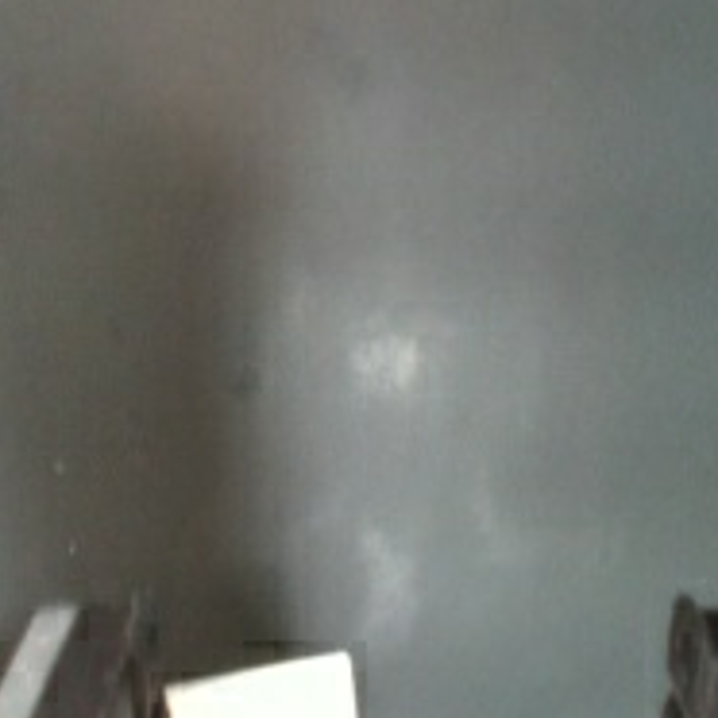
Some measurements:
1. depth of the surface at 569,472
Give it in m. Round it.
0.16
2. Need the farther of the surface at 472,669 and the surface at 272,341 from the camera.
surface at 472,669
3. Tell me how far into the scene the surface at 492,283 sits, measured from the camera. Give it in m. Round it.
0.14
4. distance camera the surface at 225,125
Give it in m. Round it.
0.12
